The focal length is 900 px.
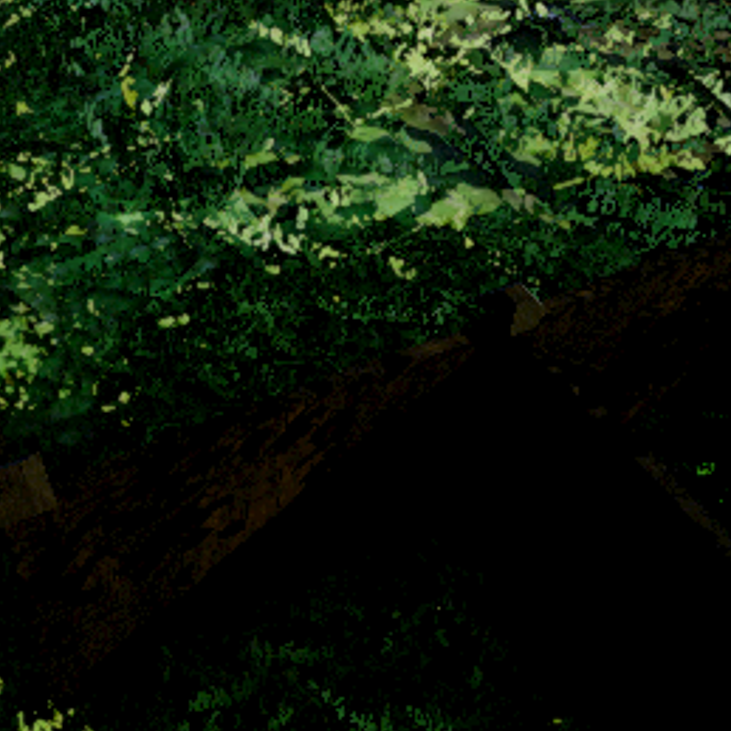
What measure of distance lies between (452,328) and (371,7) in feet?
20.3

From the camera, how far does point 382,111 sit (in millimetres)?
10879

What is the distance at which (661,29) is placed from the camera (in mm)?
12673

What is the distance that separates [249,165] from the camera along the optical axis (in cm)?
1008

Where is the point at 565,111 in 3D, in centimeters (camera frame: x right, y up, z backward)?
(238, 319, -1146)

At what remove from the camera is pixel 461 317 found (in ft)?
28.6

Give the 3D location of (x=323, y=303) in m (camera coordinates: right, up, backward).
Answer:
(-0.44, 0.62, -8.51)

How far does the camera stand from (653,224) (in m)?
10.1

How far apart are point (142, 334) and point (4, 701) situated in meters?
3.23

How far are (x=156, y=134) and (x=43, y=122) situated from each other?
4.65 ft

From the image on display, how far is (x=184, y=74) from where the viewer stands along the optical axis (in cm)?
1108

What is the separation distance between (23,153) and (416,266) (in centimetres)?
464

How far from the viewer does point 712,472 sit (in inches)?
277

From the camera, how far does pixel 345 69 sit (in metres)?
11.1

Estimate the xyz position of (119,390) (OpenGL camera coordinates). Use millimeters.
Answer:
(-2181, -206, -7808)

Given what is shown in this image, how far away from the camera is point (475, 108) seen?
36.5ft

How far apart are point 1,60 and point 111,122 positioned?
202 centimetres
